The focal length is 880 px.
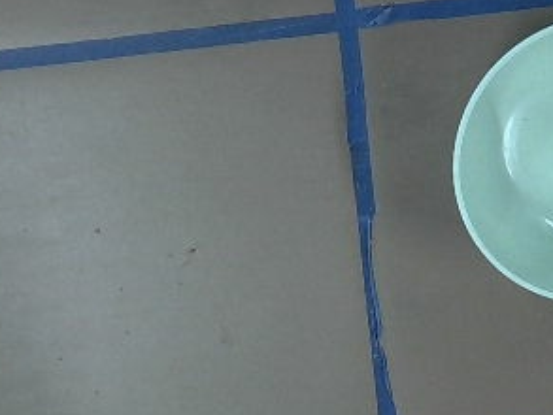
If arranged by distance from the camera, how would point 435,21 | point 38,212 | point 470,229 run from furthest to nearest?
point 38,212
point 435,21
point 470,229

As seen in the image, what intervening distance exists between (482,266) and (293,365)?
0.12 metres

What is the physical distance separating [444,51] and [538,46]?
0.05 m

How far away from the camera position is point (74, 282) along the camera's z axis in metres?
0.48

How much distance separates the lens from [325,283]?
0.47 meters

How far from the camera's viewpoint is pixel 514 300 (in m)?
0.47

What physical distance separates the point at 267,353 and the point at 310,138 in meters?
0.12

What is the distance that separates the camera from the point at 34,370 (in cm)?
49.3

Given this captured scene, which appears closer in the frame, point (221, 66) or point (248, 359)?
point (221, 66)

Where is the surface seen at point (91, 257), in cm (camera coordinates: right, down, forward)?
(-9.6, 2.6, 47.5)

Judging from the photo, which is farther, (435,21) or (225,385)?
(225,385)

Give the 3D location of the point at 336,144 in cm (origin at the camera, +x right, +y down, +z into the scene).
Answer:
(3.1, -3.3, 45.0)

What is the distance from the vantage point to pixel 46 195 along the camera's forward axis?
0.47m

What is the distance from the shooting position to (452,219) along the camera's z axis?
45.7cm

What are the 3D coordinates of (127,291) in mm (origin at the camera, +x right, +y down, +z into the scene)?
(-78, 44, 478)

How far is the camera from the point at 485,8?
16.84 inches

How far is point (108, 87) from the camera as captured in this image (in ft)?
1.48

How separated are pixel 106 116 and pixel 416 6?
0.17 metres

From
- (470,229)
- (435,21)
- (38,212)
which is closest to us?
(470,229)

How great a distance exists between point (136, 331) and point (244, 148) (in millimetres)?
116

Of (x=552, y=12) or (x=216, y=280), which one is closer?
(x=552, y=12)

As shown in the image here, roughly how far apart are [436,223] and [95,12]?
0.669 feet

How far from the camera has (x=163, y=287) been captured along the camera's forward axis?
47.6 centimetres
